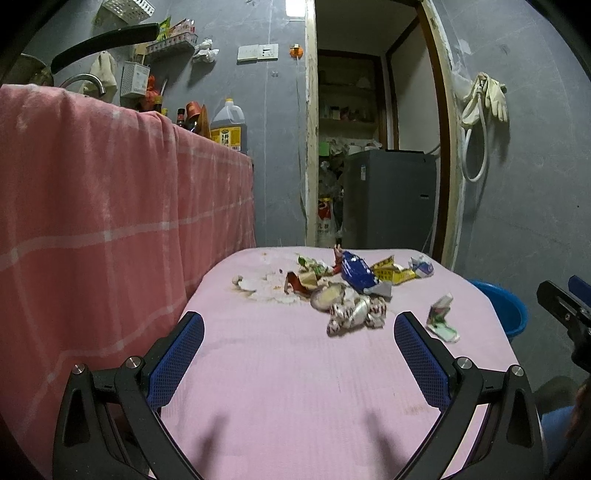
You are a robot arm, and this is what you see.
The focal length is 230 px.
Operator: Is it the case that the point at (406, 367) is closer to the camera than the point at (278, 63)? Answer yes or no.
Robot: yes
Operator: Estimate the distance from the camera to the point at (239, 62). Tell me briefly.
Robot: Estimated at 68.8 centimeters.
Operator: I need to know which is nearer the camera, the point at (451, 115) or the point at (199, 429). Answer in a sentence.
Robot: The point at (199, 429) is closest.
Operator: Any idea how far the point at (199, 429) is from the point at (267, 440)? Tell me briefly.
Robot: Straight line: 5.0 centimeters.
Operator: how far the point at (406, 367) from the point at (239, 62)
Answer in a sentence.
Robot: It's about 108.3 centimeters.
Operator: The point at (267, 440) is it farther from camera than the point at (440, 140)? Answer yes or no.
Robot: no
